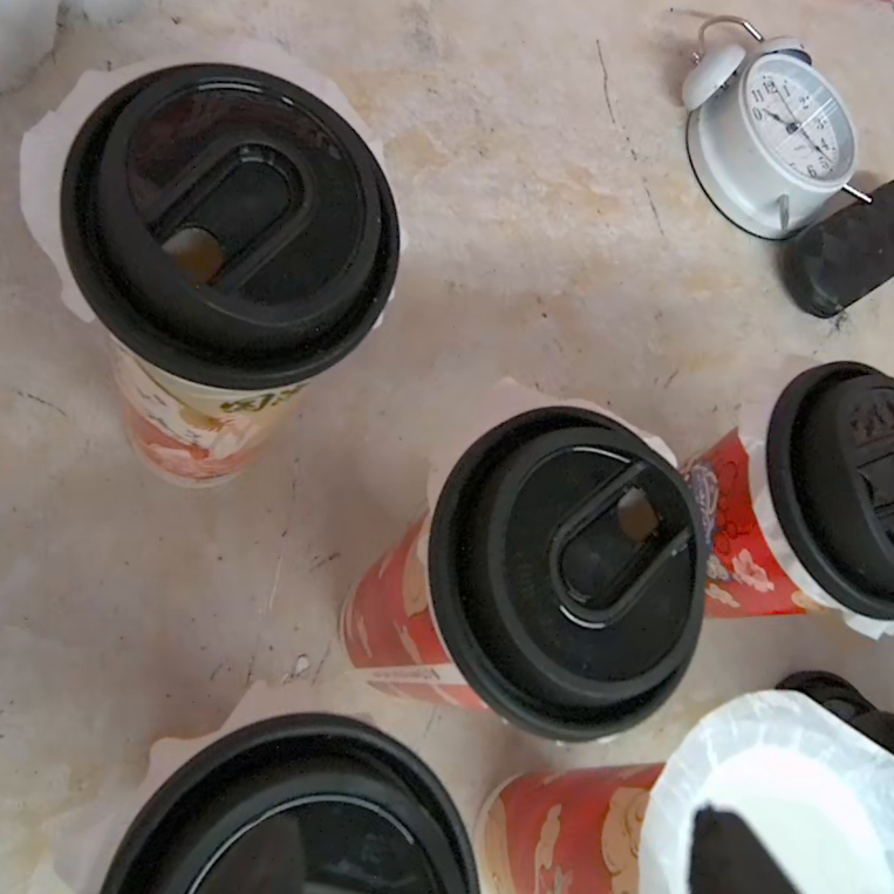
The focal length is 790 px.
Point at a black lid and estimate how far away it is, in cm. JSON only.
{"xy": [226, 204], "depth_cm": 20.7}
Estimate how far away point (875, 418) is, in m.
0.28
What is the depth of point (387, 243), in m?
0.23
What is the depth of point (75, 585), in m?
0.33
